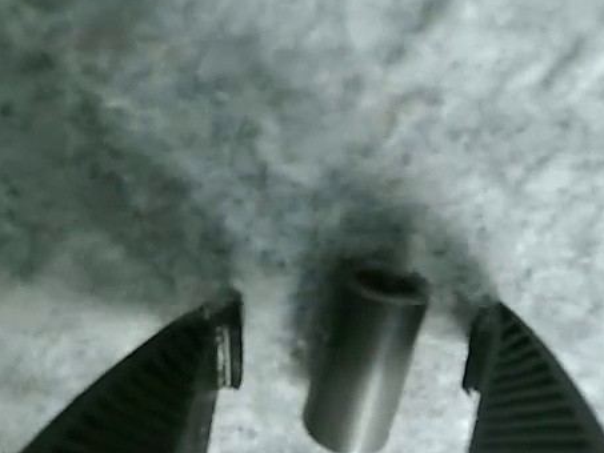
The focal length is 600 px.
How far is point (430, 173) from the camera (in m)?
0.110
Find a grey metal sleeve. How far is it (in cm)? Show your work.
Location: (380, 301)
Endpoints: (325, 350), (407, 371)
Apparent span = √((407 − 325)² + (371 − 350)²) = 85 px
Real span ≈ 1.5 cm
Distance = focal length × real span ÷ apparent span = 600 × 1.5 ÷ 85 = 10.6 cm
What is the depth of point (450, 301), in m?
0.118
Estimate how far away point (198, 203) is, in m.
0.112
